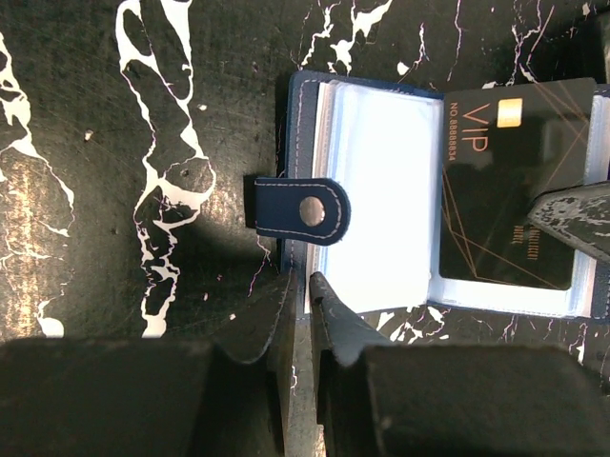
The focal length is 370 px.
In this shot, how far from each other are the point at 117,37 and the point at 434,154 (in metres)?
0.130

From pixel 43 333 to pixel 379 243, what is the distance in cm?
13.1

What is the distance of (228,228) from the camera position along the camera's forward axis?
0.481 ft

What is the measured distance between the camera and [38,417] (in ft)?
0.098

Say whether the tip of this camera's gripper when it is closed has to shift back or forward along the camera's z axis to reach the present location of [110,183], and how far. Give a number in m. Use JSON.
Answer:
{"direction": "back", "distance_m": 0.022}

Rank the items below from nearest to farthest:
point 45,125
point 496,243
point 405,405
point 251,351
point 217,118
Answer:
point 405,405, point 251,351, point 45,125, point 217,118, point 496,243

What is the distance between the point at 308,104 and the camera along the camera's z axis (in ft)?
0.463

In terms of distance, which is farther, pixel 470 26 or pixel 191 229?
pixel 470 26

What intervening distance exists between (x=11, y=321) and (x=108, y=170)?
5.9cm

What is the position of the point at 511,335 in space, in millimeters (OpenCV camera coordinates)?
(128, 65, 230)

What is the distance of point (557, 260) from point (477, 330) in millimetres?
80

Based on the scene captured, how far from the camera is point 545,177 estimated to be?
150 millimetres

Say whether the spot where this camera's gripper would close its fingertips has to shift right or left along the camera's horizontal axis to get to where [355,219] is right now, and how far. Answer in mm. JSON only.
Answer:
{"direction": "right", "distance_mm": 23}

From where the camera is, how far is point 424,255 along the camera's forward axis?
17.3 cm

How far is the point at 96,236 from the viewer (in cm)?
12.8

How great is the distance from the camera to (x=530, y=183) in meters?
0.152

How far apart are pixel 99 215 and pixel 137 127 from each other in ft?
0.109

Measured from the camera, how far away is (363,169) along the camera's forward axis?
0.504ft

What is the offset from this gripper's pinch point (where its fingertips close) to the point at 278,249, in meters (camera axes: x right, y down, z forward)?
(-0.010, -0.012, 0.008)

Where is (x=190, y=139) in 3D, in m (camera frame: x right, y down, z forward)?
(-0.042, -0.034, 0.136)

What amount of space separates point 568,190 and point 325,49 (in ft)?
0.367

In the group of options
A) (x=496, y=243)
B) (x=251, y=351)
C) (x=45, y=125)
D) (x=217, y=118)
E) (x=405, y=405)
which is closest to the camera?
(x=405, y=405)

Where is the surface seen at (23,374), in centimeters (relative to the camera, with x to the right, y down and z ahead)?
(-2.5, 1.2, 3.2)

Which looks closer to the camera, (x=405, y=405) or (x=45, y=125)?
(x=405, y=405)

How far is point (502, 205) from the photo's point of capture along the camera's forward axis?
0.158 metres

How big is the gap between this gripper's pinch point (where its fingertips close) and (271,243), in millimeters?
20

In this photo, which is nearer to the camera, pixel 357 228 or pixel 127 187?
pixel 127 187
